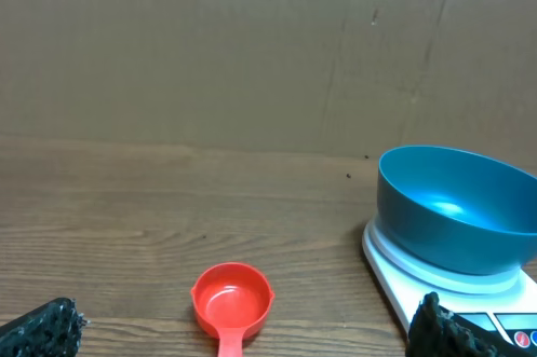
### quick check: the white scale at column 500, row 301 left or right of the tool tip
Right

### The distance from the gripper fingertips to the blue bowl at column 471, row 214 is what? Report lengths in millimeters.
394 millimetres

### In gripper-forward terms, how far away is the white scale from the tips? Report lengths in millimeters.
167 millimetres

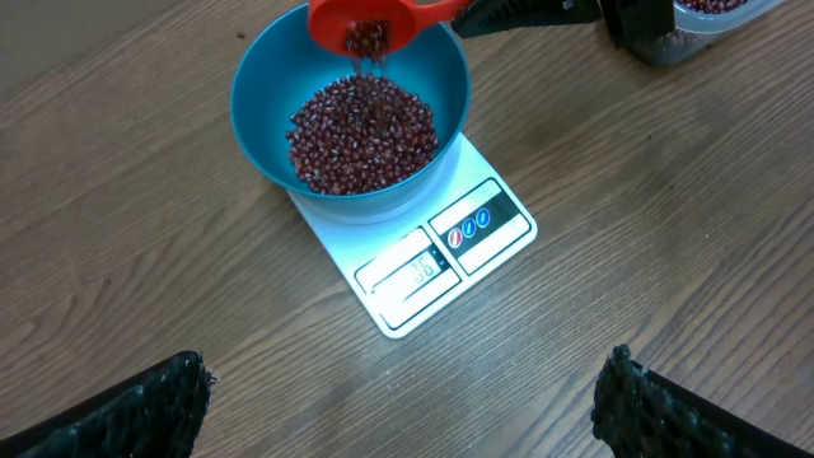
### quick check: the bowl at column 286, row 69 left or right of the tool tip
Left

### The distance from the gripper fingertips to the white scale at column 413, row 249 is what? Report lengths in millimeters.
237 millimetres

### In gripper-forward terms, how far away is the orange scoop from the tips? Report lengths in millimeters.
217 millimetres

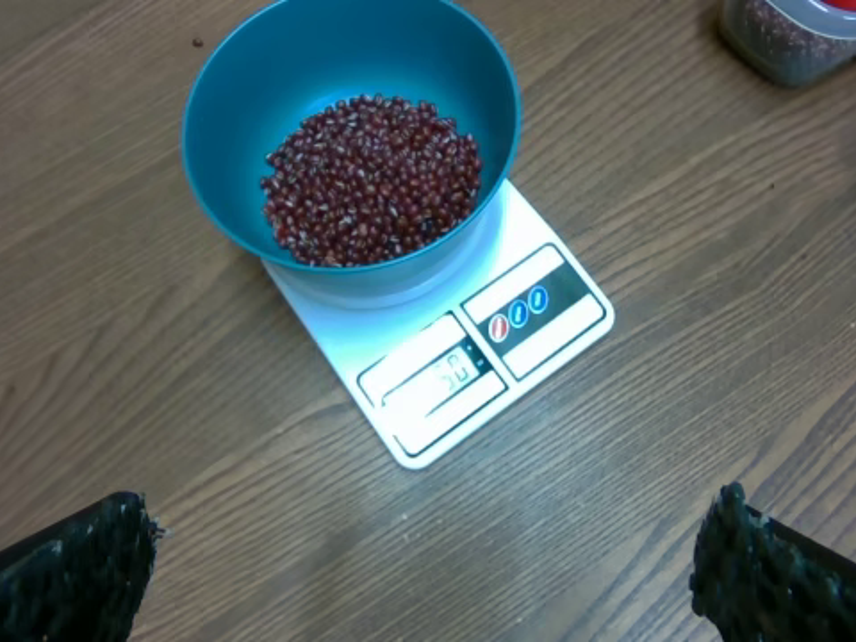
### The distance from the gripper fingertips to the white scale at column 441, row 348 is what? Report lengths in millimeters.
236 millimetres

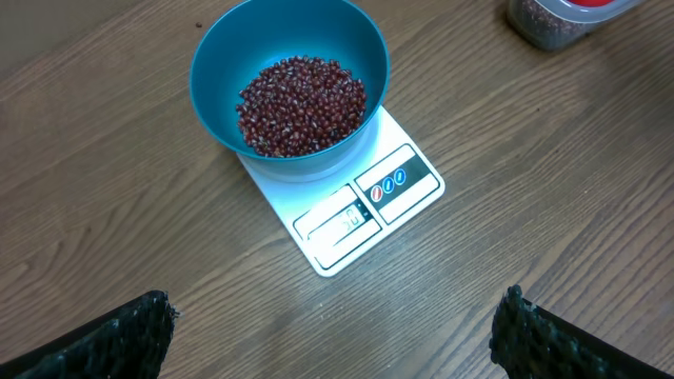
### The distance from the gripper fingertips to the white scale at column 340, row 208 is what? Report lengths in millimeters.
235 millimetres

